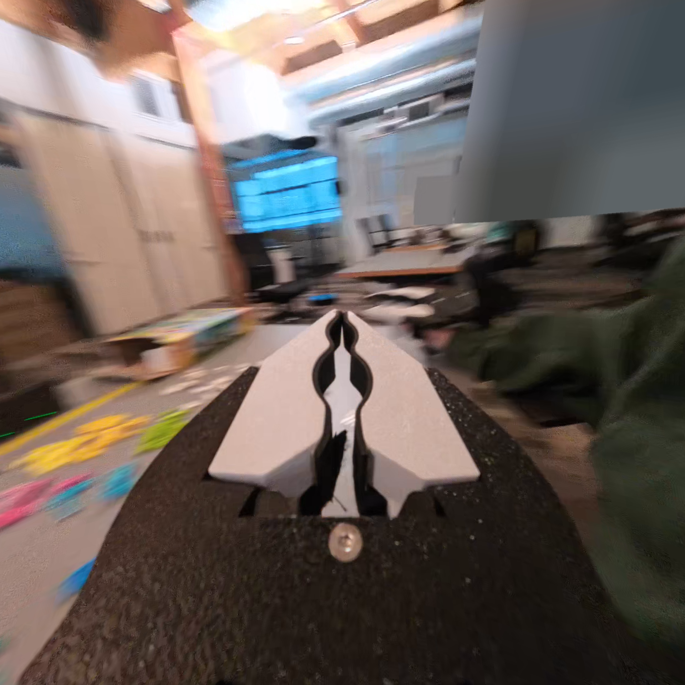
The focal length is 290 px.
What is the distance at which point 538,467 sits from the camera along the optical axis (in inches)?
15.05

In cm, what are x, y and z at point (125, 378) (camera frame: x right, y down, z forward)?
(-43.6, 7.2, 57.8)

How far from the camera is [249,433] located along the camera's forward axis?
0.073 metres

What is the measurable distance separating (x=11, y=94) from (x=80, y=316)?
216.1 centimetres

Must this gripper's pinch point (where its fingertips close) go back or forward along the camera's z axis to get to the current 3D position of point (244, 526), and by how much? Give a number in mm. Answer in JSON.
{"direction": "back", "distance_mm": 101}

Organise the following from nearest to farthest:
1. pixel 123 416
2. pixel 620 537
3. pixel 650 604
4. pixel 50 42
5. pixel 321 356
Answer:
pixel 321 356, pixel 650 604, pixel 620 537, pixel 123 416, pixel 50 42

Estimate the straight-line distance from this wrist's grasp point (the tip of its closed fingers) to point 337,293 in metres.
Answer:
4.341

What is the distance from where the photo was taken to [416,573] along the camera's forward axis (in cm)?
4.6

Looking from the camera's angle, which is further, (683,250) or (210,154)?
(210,154)

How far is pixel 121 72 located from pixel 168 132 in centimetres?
85.6

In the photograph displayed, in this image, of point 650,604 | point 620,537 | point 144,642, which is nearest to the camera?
point 144,642

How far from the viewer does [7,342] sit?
110.99 inches

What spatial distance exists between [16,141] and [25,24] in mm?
1090

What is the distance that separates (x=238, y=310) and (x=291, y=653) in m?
0.793

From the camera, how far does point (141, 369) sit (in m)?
0.600

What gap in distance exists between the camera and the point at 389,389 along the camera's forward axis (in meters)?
0.087

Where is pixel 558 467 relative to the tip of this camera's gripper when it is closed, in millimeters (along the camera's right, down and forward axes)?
(271, 172, 208)

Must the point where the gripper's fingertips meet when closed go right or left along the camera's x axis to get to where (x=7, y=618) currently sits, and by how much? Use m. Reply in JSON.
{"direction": "left", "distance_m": 0.236}

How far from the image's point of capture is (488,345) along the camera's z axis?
15.44 inches

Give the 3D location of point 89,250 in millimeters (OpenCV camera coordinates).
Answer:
(-3002, -1092, 3403)

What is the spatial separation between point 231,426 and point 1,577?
334mm

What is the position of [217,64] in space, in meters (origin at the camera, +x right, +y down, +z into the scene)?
(-1.753, -3.893, 4.028)

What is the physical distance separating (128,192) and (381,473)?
16.574 ft

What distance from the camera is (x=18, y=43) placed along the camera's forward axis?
2.768 metres

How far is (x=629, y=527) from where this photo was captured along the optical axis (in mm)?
186

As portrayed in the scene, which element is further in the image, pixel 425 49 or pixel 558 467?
pixel 425 49

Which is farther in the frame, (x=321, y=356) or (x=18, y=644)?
(x=18, y=644)
